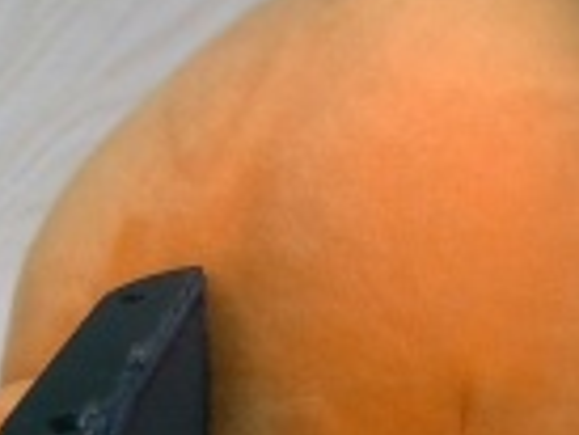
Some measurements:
The distance between the lens and the round orange plush toy at x=475, y=318 is 9cm.
The distance from the camera to the point at x=390, y=242 is 9cm.
As for the point at x=14, y=111 and the point at x=479, y=251, the farther away is the point at x=14, y=111.
The 3D distance between the point at x=14, y=111 and the round orange plush toy at x=475, y=318 comes to 20cm.
In terms of distance to the camera, between the point at x=175, y=394 and the point at x=158, y=175 the larger belongs to the point at x=158, y=175.
